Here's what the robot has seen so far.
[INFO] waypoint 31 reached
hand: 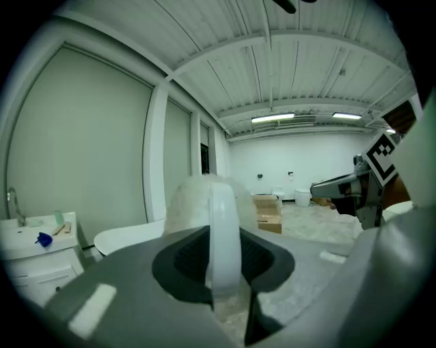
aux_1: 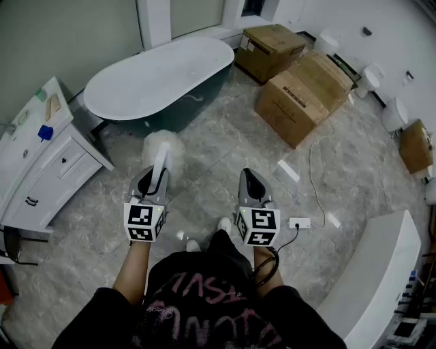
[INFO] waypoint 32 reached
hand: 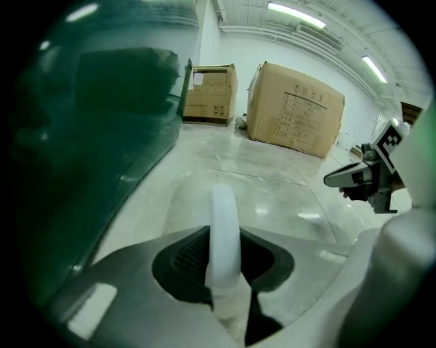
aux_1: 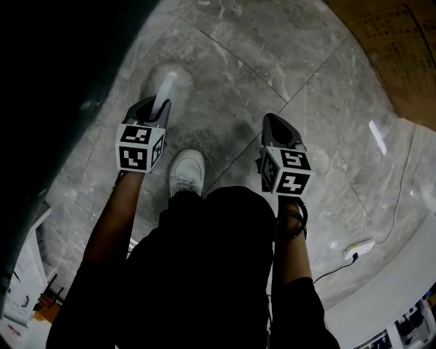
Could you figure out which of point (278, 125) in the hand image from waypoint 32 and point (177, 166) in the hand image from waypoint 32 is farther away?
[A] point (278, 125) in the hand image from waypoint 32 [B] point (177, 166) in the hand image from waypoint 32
A
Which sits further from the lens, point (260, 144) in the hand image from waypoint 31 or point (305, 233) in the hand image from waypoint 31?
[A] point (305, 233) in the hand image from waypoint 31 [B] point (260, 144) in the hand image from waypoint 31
B
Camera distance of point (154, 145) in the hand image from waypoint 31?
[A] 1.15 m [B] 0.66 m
A
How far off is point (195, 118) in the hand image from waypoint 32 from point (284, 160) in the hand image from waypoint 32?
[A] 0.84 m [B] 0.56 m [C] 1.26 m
A
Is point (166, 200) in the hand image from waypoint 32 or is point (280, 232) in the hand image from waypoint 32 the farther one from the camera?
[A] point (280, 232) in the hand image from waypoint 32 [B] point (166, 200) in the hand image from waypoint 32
B
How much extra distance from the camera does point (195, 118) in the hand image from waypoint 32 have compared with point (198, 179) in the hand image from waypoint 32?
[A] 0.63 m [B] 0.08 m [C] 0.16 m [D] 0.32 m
A
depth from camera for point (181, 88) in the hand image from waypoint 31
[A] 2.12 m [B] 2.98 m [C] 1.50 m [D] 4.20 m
C
